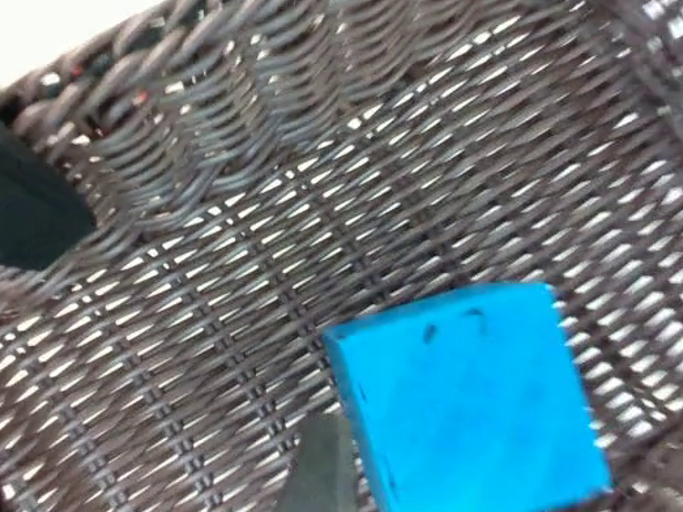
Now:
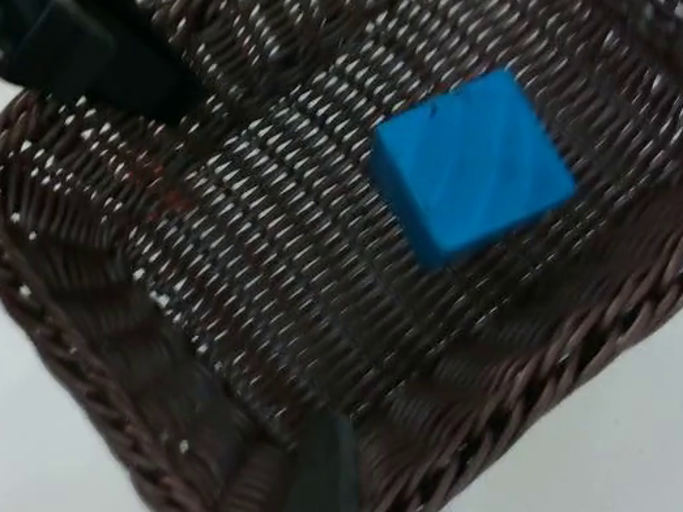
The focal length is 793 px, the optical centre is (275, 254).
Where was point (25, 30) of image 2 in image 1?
moved
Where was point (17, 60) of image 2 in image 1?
moved
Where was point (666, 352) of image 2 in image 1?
out of view
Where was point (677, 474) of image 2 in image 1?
out of view
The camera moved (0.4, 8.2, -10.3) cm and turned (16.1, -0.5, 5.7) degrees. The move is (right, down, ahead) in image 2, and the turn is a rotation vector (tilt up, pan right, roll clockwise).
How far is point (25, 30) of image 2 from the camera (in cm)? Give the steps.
Match in image 1: it moved, so can't triangulate
Estimated depth ~ 20.2 cm
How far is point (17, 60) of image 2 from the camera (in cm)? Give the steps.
Match in image 1: it moved, so can't triangulate
Estimated depth ~ 20.7 cm
